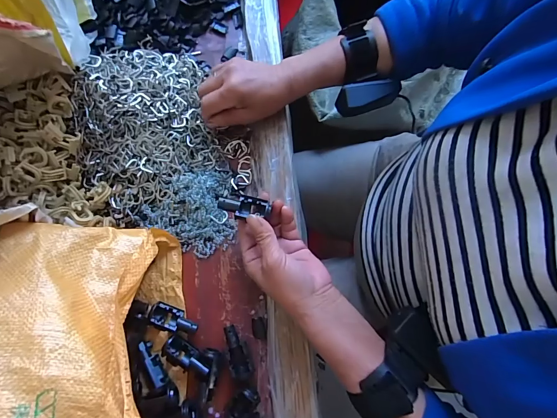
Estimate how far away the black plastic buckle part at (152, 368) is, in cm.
34.4
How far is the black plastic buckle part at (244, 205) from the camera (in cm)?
33.2
